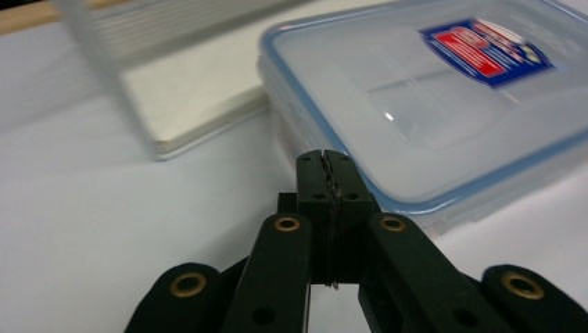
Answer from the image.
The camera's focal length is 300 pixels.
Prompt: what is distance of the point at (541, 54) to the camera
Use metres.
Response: about 0.170 metres

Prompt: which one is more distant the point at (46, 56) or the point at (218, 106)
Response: the point at (46, 56)

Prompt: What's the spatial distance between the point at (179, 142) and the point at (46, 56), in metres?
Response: about 0.159 metres

